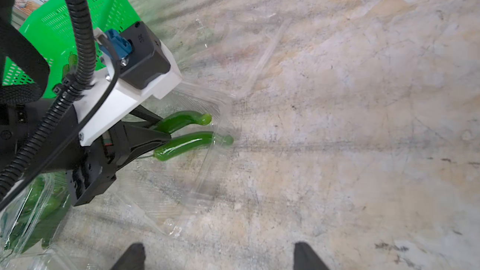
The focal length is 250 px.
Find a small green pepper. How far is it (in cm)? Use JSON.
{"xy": [185, 143], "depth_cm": 28.0}
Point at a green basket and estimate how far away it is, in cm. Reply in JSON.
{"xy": [46, 29], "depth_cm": 57.8}
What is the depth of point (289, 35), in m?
0.304
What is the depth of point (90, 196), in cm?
20.8
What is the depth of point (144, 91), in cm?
18.1
